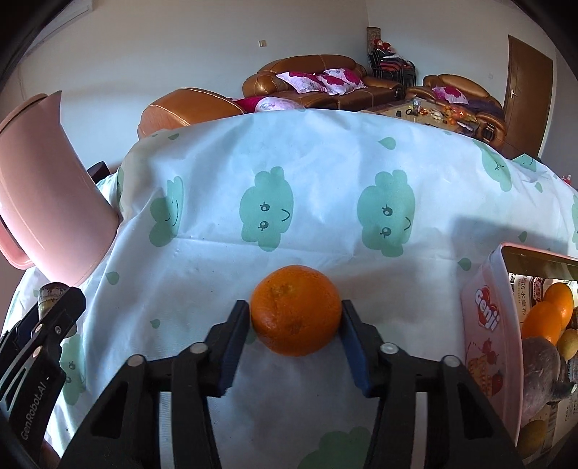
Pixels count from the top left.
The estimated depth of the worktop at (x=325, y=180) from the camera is 16.1 cm.
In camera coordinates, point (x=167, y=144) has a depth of 18.7 cm.
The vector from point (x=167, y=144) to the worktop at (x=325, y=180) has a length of 16.8 cm.
